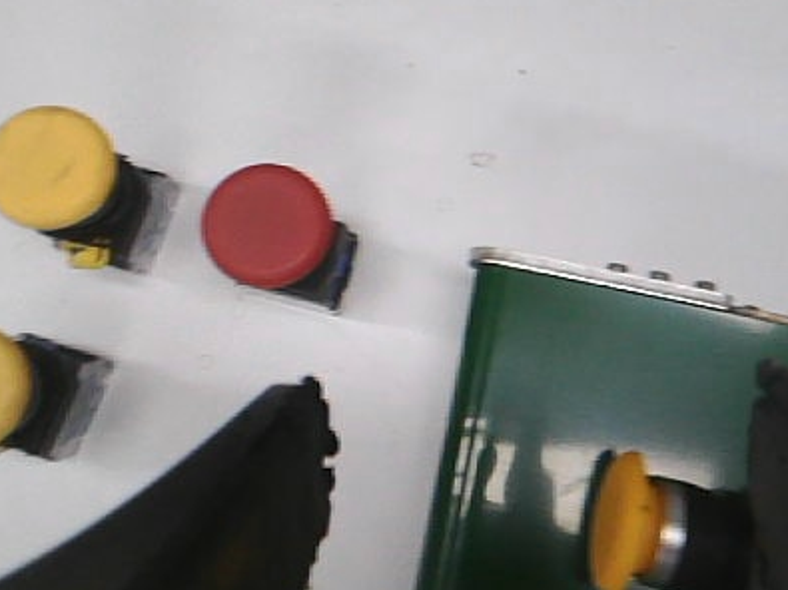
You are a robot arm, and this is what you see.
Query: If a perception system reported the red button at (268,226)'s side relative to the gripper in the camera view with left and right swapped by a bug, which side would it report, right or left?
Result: right
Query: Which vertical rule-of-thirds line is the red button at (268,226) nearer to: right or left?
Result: left
